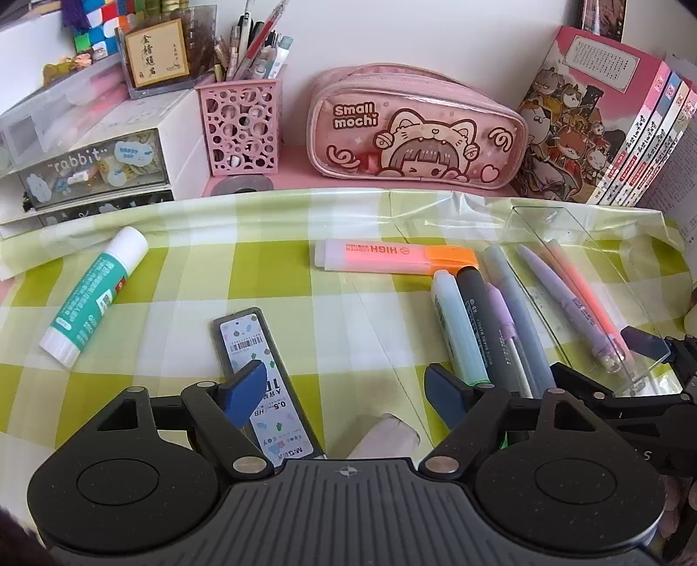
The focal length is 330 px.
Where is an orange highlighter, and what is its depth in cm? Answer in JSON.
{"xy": [332, 254], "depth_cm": 21.8}
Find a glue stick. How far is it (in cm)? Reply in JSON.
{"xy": [86, 305], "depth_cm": 15.9}
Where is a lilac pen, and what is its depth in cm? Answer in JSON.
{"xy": [606, 354], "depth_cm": 17.7}
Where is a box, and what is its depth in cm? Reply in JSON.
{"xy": [163, 120], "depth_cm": 16.9}
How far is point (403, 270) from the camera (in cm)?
22.5
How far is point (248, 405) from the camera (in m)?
0.113
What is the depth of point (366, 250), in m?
0.223
